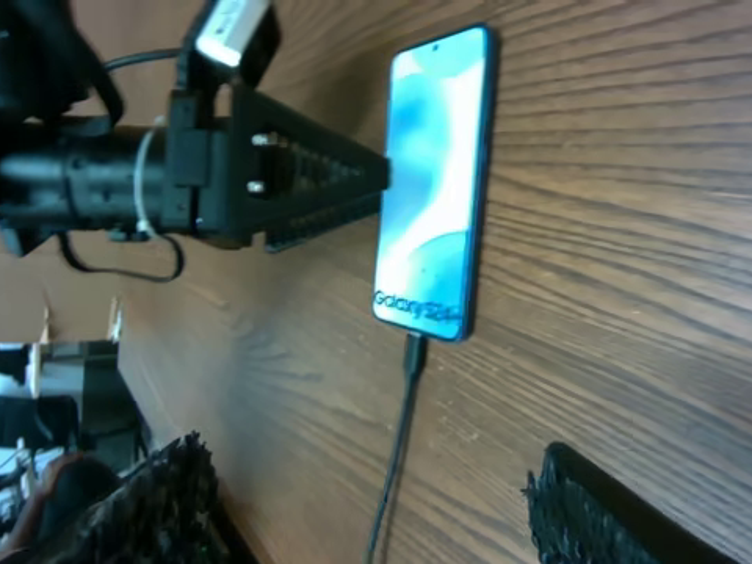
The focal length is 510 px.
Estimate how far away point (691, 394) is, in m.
0.181
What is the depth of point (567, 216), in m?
0.219
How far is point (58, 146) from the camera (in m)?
0.239
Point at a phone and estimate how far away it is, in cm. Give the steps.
Location: (441, 69)
Endpoints: (423, 333), (446, 36)
Size in pixels = √((446 − 423)² + (333 − 36)²) = 298 px
Real size ≈ 15.6 cm
Distance from the camera = focal length × real size ÷ size in pixels = 510 × 15.6 ÷ 298 = 26.7 cm
